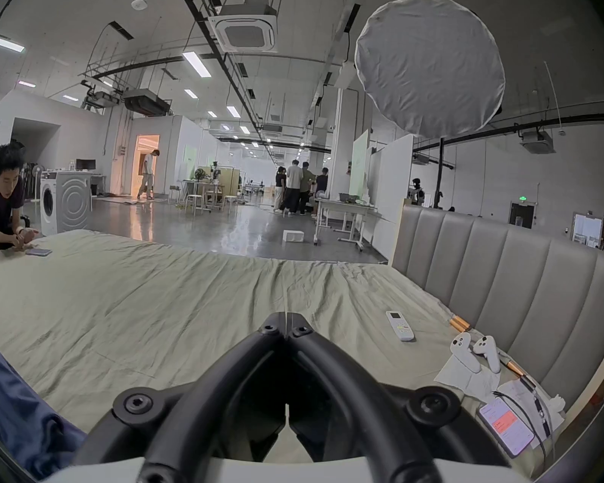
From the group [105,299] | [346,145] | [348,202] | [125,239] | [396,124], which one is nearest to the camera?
[105,299]

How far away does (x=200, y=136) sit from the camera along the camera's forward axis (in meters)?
6.69

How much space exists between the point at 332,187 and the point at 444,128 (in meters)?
5.11

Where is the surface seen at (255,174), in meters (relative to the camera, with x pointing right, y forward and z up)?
(-1.610, 7.146, 2.353)

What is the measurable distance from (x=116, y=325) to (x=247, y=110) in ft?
26.36

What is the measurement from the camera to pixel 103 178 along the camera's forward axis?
16.085 ft

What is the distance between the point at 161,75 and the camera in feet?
14.87

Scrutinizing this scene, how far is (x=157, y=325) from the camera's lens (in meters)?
0.42

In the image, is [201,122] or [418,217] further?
[201,122]

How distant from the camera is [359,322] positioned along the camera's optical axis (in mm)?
589

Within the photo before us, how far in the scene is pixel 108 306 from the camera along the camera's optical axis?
0.40 m

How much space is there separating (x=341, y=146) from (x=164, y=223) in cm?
500.7

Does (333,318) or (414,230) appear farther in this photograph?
(414,230)

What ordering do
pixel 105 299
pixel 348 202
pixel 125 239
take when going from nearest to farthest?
1. pixel 105 299
2. pixel 125 239
3. pixel 348 202

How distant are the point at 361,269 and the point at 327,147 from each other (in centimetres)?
709.1

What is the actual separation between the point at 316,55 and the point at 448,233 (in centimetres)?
644.4

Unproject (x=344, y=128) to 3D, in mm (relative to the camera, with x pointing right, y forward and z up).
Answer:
(1271, 5617, 3241)

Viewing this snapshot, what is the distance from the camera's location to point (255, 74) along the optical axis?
5709mm

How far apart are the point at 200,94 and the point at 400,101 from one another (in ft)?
25.89

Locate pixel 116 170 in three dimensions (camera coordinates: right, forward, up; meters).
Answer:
(-6.255, 5.162, 2.289)

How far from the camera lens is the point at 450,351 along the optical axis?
1.478 feet

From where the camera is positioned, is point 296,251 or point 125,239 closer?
point 125,239

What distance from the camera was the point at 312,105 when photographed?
6686 mm
